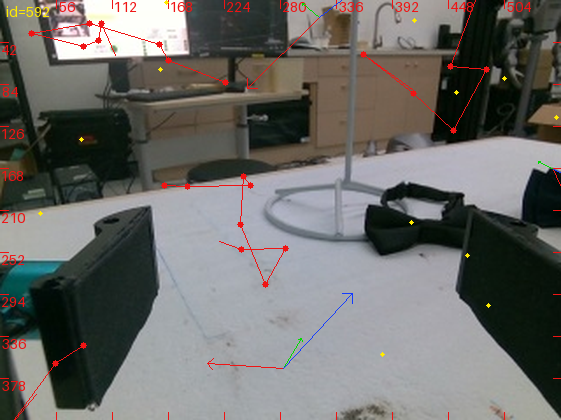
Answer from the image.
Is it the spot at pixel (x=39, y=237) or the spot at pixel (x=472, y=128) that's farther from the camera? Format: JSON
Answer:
{"value": "spot at pixel (x=472, y=128)"}
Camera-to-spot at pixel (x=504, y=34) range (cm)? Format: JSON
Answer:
{"value_cm": 310}
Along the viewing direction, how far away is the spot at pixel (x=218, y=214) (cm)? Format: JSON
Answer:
{"value_cm": 36}
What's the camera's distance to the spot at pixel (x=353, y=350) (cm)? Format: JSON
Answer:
{"value_cm": 19}
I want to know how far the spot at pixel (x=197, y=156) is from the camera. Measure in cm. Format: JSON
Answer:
{"value_cm": 204}
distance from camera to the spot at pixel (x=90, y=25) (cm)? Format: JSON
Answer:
{"value_cm": 144}
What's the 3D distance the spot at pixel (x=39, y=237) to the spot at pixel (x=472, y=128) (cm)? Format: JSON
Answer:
{"value_cm": 247}
